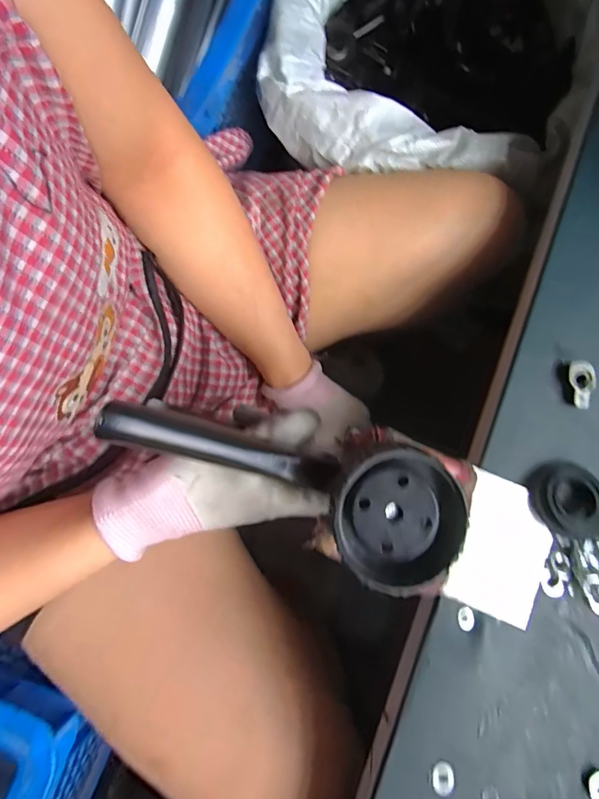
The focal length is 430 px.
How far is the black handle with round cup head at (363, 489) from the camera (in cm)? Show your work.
Edge pixels: (112, 402), (442, 583)
Real size ≈ 19.3 cm
Size in pixels = √((442 − 112)² + (583 − 402)²) = 376 px
Distance = focal length × real size ÷ size in pixels = 430 × 19.3 ÷ 376 = 22.1 cm
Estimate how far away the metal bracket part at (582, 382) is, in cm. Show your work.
Edge pixels: (579, 360), (586, 409)
Real size ≈ 3.2 cm
Size in pixels = √((586 − 579)² + (409 − 360)²) = 49 px
Distance = focal length × real size ÷ size in pixels = 430 × 3.2 ÷ 49 = 28.1 cm
